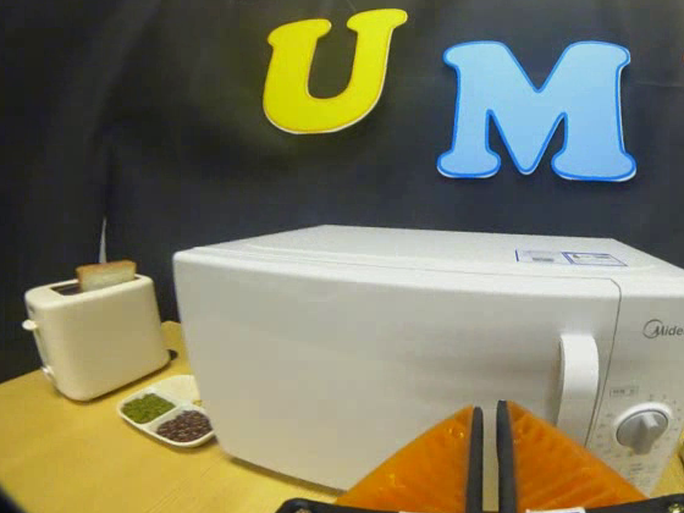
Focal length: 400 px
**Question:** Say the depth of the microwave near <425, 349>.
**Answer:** 229 millimeters

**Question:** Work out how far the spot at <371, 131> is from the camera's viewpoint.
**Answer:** 683 millimeters

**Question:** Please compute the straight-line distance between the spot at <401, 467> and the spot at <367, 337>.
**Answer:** 140 millimeters

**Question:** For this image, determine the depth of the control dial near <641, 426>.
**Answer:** 175 millimeters

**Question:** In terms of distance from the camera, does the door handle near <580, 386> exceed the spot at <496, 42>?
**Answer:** Nope

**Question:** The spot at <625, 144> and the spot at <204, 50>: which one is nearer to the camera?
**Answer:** The spot at <625, 144>

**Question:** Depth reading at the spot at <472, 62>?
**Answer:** 607 millimeters

